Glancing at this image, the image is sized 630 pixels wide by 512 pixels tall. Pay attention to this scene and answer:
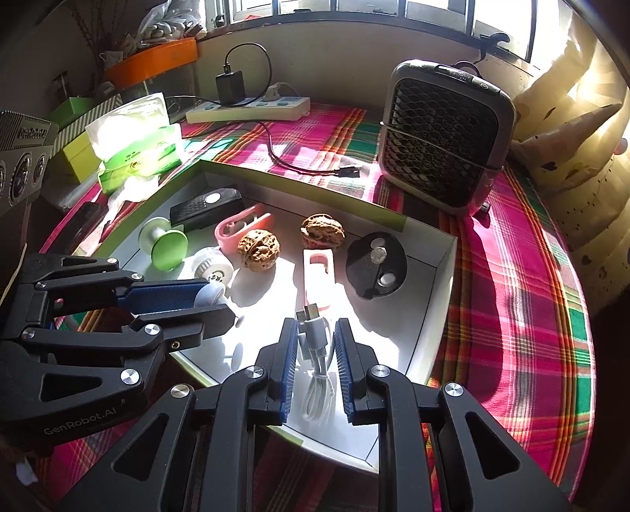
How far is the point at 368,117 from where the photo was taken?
0.36 metres

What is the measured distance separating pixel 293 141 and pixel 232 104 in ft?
0.67

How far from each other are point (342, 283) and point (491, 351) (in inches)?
4.71

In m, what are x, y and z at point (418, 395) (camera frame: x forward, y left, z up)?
(0.067, -0.036, -0.044)

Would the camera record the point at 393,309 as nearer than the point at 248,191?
Yes

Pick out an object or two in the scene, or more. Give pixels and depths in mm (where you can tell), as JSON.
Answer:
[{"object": "shallow white tray", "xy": [441, 284], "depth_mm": 137}, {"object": "small fan heater", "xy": [445, 133], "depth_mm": 152}, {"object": "green tissue pack", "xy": [138, 149], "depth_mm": 252}, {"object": "coiled white USB cable", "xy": [317, 355]}]

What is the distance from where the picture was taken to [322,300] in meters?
0.13

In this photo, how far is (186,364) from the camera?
10.3 cm

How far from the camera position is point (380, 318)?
0.14 meters

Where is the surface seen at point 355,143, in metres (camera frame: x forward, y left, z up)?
(0.294, -0.057, 0.162)

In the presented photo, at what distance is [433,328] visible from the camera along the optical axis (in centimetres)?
11.7

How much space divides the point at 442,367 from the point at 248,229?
0.16 metres

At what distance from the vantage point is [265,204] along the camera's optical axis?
21.0 centimetres

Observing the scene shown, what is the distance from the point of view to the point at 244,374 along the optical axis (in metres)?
0.08

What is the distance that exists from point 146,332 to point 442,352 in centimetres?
16.1

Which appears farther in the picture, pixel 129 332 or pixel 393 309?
pixel 393 309

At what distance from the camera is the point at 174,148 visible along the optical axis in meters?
0.26

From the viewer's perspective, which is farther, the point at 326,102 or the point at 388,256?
the point at 326,102
